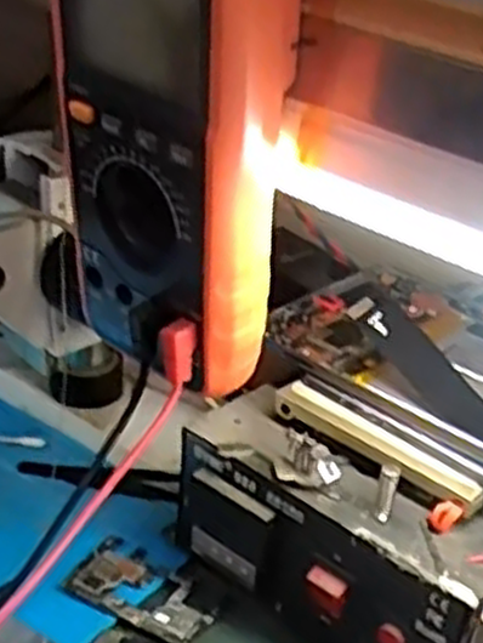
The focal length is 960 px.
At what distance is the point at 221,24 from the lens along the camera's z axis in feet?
1.005

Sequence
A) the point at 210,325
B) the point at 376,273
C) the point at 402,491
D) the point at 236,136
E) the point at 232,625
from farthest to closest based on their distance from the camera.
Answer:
1. the point at 376,273
2. the point at 232,625
3. the point at 402,491
4. the point at 210,325
5. the point at 236,136

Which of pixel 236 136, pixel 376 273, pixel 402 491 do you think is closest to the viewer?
pixel 236 136

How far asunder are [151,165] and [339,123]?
0.227 ft

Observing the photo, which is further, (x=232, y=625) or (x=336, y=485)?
(x=232, y=625)

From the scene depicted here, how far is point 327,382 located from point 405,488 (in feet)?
0.225

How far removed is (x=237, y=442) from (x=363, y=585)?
0.290 feet

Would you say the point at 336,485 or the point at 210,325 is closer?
the point at 210,325

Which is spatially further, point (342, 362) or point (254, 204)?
point (342, 362)

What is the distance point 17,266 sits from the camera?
48.7 cm

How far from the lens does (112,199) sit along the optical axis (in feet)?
1.236

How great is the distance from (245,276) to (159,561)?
0.193 metres

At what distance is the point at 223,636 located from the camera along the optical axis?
46.5 cm

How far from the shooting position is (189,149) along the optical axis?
0.335 m

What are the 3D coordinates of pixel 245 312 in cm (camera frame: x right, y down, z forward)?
(0.2, -0.3, 37.9)

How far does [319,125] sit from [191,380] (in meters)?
0.112

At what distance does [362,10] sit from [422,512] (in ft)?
0.688

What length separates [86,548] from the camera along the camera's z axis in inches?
19.44

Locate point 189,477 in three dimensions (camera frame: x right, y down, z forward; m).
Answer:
(-0.025, 0.076, 0.463)

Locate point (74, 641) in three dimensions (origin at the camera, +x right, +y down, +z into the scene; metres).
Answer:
(-0.079, 0.151, 0.448)

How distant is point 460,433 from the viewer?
0.427 metres

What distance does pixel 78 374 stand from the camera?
0.572 m

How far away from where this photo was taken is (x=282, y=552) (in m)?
0.431
